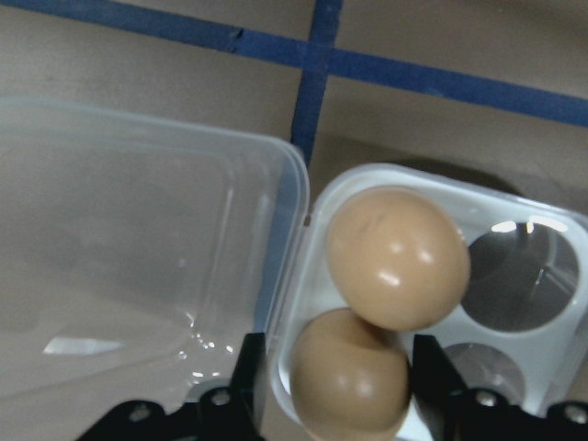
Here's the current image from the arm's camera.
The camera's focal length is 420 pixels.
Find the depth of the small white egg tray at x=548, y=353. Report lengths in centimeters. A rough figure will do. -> The small white egg tray at x=548, y=353 sits about 16 centimeters away.
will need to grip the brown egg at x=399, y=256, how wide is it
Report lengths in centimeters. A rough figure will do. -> Approximately 4 centimeters.
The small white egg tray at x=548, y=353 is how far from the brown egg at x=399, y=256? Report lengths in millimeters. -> 86 millimeters
